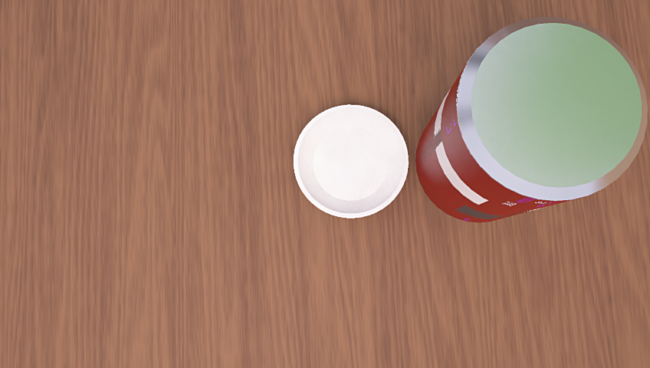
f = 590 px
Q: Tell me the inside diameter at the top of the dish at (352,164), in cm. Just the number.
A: 5.6
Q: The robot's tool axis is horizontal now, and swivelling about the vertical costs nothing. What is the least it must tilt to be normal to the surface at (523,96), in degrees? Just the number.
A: 90
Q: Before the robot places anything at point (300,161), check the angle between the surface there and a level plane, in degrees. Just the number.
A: 50
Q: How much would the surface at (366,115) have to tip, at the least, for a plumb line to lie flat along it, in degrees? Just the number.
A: 39
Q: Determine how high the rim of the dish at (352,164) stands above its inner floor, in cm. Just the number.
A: 0.8
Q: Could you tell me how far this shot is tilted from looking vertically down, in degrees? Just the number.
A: 8
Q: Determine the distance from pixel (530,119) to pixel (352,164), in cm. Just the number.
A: 13.3
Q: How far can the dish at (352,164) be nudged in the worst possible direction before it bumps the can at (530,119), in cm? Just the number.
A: 0.5
